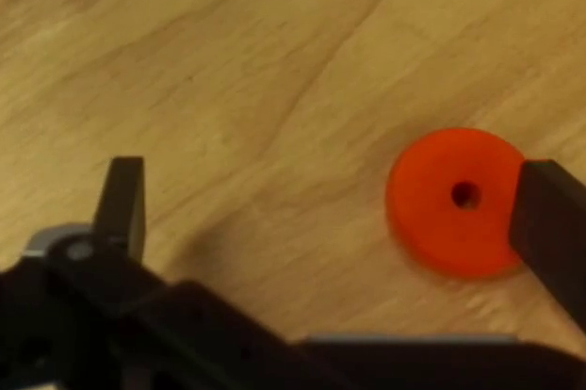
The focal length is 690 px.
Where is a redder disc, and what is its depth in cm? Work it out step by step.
Pixel: (452, 177)
Edges: (450, 275), (456, 128)
Size in the image = sqrt((456 - 450)**2 + (275 - 128)**2) = 147 px
Physical size ~ 3.7 cm
Distance = focal length * physical size / size in the image = 690 * 3.7 / 147 = 17.4 cm
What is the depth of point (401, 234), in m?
0.170
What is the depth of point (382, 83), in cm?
19.2
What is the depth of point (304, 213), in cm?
18.0
